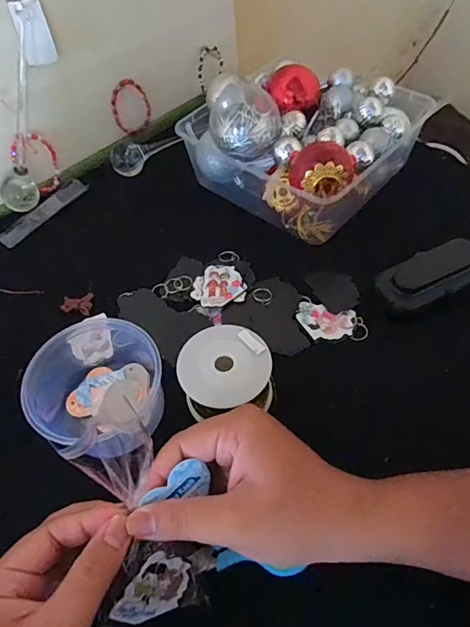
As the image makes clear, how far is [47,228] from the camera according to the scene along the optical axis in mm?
499

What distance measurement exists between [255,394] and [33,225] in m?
0.33

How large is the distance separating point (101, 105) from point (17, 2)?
13.1 centimetres

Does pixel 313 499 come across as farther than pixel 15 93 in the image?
No

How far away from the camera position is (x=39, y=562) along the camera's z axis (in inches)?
9.34

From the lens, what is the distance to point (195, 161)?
1.610 ft

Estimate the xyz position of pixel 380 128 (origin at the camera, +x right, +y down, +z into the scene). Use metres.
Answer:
(0.137, -0.174, 0.432)

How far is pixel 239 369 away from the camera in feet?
1.05

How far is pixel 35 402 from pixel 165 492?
0.405 ft

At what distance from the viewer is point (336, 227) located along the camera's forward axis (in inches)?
18.17

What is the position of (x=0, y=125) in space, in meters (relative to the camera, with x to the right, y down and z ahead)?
(-0.240, -0.192, 0.464)

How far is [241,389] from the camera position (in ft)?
1.01

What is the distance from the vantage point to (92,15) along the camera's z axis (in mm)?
482

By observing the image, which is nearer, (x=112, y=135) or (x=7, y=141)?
(x=7, y=141)

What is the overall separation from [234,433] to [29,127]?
1.368 ft

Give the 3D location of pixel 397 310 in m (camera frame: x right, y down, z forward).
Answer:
(0.139, -0.002, 0.385)

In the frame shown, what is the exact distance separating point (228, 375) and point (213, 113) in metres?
0.26

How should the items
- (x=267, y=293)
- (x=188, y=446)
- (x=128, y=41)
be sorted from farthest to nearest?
1. (x=128, y=41)
2. (x=267, y=293)
3. (x=188, y=446)

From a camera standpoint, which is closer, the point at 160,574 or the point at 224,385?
the point at 160,574

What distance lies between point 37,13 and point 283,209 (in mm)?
293

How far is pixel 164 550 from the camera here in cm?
26.2

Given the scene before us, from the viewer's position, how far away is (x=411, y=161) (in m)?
0.52

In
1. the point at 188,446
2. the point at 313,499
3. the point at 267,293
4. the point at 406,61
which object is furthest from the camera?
the point at 406,61
